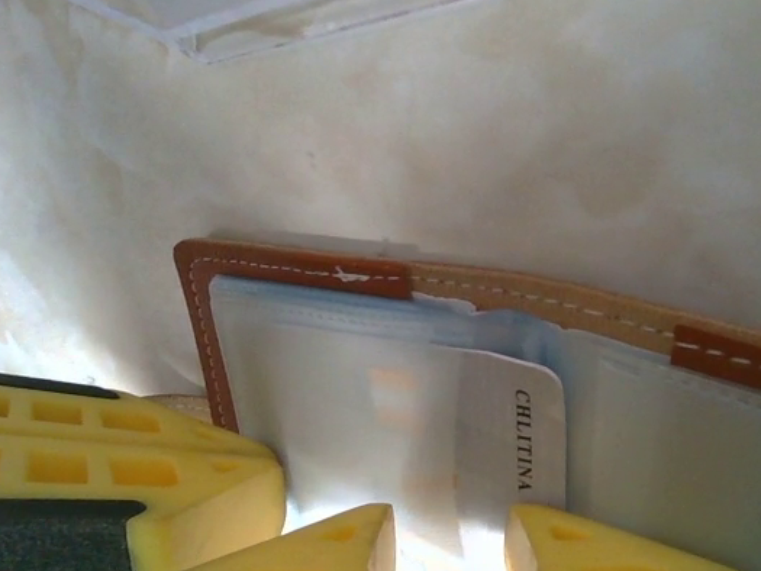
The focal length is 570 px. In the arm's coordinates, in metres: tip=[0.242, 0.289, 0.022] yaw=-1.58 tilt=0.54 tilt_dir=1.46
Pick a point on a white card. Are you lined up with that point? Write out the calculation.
White card: at (516, 425)
Where the gripper would land: (469, 511)
Error right in the image ≈ 0.008 m
Error up in the image ≈ 0.020 m
Image right, in the arm's axes = (cos(yaw), sin(yaw)) = (cos(-1.58), sin(-1.58)) = (-0.009, -1.000)
Image up, in the arm's axes = (-sin(yaw), cos(yaw)) = (1.000, -0.009)
Move = error right × image right + error up × image up = 0.008 × (-0.009, -1.000) + 0.020 × (1.000, -0.009) = (0.020, -0.008) m
Goal = tip + move = (0.242, 0.289) + (0.020, -0.008) = (0.262, 0.281) m
Distance to move = √(0.020² + (-0.008)²) = 0.022 m
Lined up (within 0.02 m)? 0.022 ≥ 0.02, so no
